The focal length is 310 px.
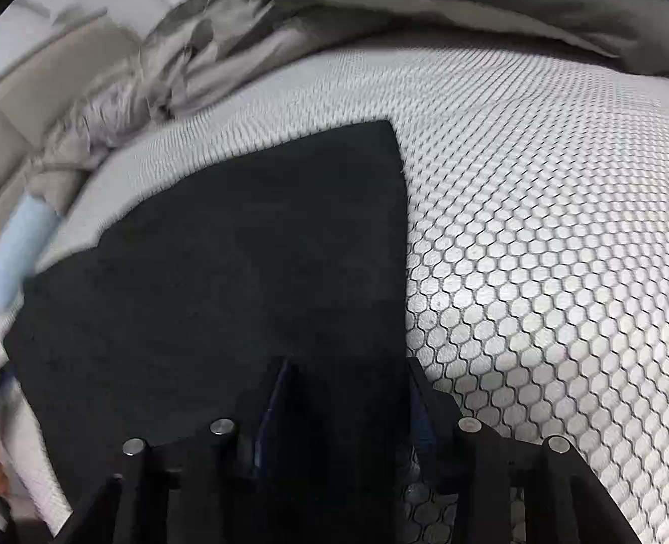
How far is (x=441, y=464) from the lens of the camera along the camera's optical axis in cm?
5.8

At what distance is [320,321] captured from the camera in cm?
13.5

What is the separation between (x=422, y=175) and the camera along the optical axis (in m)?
0.177

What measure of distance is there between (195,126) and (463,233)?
49.2cm

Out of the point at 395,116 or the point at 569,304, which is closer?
the point at 569,304

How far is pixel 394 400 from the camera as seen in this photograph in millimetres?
108

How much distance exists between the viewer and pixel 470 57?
27.2cm

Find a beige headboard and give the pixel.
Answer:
(5,112)

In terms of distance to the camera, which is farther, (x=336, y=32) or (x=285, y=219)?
(x=336, y=32)

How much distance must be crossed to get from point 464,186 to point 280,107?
274mm

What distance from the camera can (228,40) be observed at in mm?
437

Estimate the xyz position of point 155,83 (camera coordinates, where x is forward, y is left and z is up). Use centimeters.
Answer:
(49.4, 39.2, 41.8)

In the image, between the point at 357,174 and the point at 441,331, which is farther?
the point at 357,174

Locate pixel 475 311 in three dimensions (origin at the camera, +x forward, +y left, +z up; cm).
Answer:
(12.1, -6.0, -1.6)

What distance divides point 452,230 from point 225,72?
1.777 feet

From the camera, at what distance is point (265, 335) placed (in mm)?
138

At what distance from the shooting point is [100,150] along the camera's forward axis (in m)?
0.634

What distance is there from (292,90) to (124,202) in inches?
11.78
